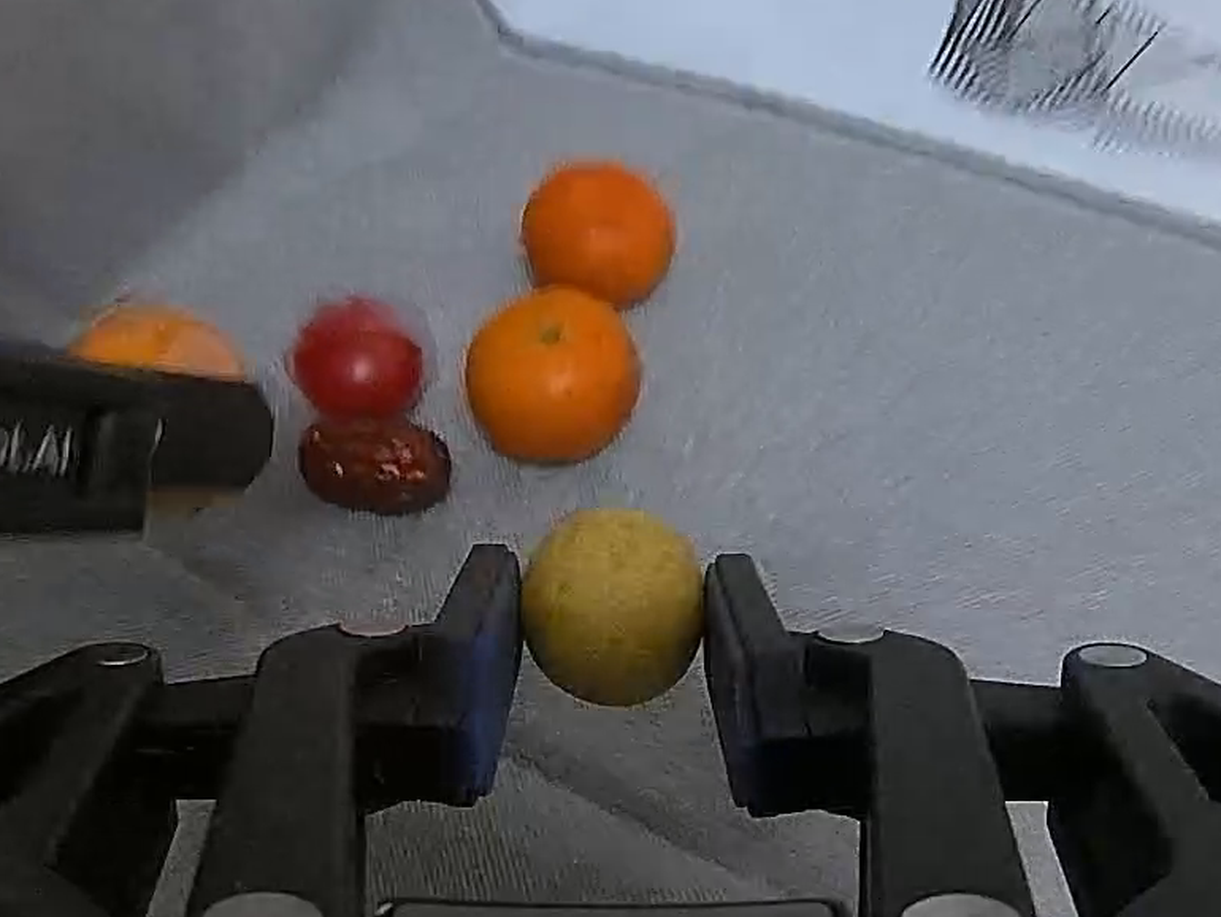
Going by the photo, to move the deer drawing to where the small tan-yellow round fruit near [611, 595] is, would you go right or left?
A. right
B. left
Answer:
B.
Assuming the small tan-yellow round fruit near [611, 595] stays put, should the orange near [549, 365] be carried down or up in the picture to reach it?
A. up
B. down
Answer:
B.
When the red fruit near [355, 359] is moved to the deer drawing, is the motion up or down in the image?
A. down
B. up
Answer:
B.
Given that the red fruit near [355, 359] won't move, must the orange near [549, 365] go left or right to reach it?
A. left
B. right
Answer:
A.
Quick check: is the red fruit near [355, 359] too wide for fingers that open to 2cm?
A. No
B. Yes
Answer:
B.
